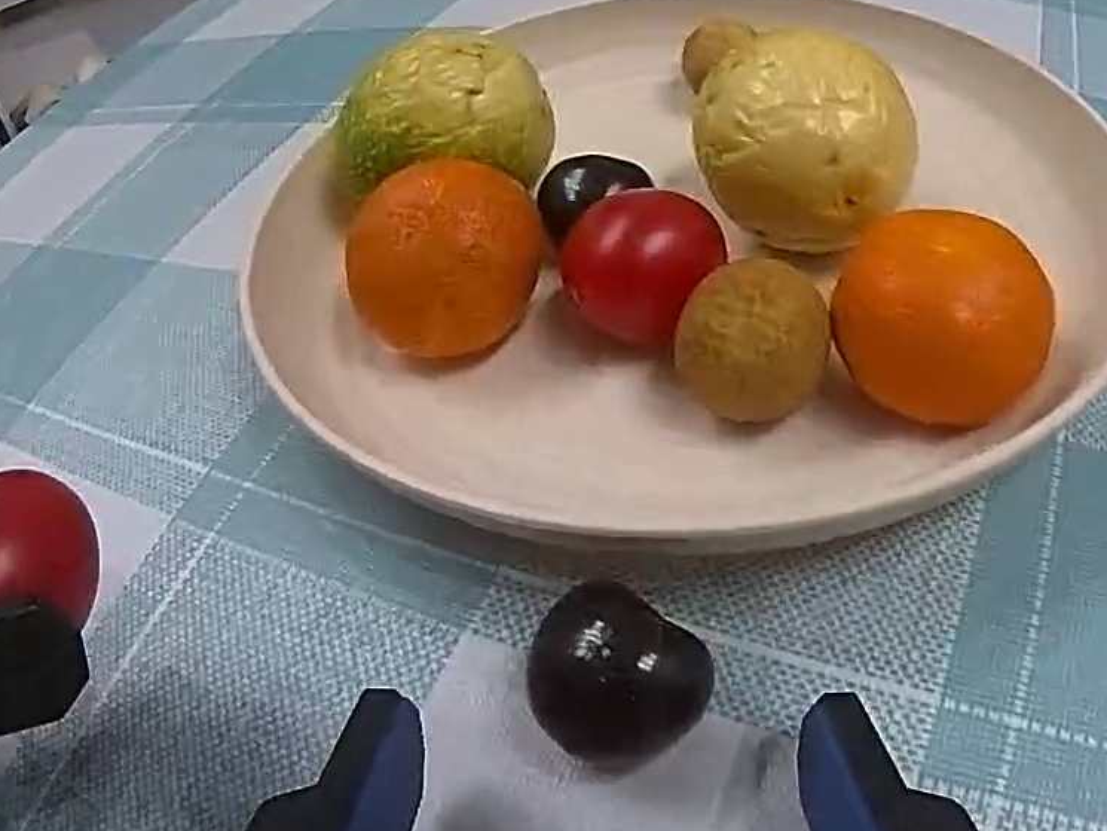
Is the dark plum seen at 615,675 narrow enough to fit between fingers with a 10mm opening?
nope
Ignoring left and right, is the plate seen at 1082,180 up or down from the dark plum seen at 615,675 in the picture?
up
In terms of the image's left and right, which way does the plate seen at 1082,180 go to reach the dark plum seen at 615,675?
left
The plate seen at 1082,180 is the target. Does the dark plum seen at 615,675 need to go farther from the camera or closer to it to reach it? Answer with one word.
farther
